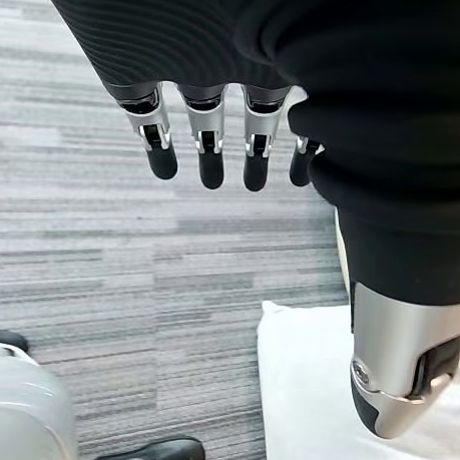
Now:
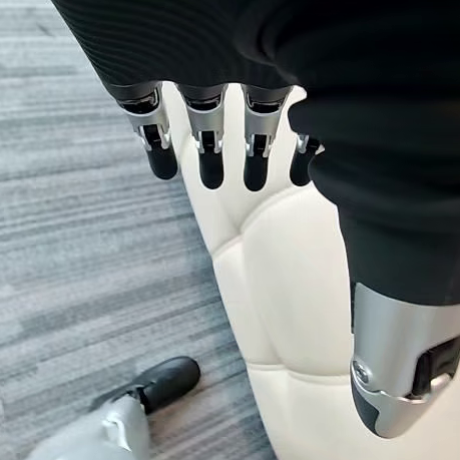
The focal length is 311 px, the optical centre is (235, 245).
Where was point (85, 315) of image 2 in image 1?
[223, 229]
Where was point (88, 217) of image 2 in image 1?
[236, 155]
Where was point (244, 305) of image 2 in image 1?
hidden
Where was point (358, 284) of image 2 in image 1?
on the gripper
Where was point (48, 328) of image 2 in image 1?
[195, 231]
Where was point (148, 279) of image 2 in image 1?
[275, 215]
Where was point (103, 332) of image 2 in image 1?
[234, 247]
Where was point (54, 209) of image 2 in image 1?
hidden
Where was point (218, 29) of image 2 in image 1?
on the gripper
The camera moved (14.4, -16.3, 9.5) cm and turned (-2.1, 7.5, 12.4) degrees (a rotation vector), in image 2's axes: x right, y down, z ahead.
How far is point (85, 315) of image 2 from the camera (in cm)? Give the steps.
Same point in image 1: (223, 229)
Lens distortion: small
Corrected for the turn = (223, 229) rotated by (2.1, -7.5, -12.4) degrees = (178, 225)
Parallax in x = 178 - 85 = 93 px
Pixels from centre = 178 - 235 = -57 px
Depth = (focal length * move right - pixels from centre * move ahead) / parallax = (311 * 14.4 - (-57) * 9.5) / 93 = (4478.4 - (-541.5)) / 93 = 5019.9 / 93 = 54.0 cm
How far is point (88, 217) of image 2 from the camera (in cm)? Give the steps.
Same point in image 1: (236, 155)
Lens distortion: small
Corrected for the turn = (236, 155) rotated by (2.1, -7.5, -12.4) degrees = (174, 148)
Parallax in x = 174 - 88 = 86 px
Pixels from centre = 174 - 235 = -61 px
Depth = (focal length * move right - pixels from centre * move ahead) / parallax = (311 * 14.4 - (-61) * 9.5) / 86 = (4478.4 - (-579.5)) / 86 = 5057.9 / 86 = 58.8 cm
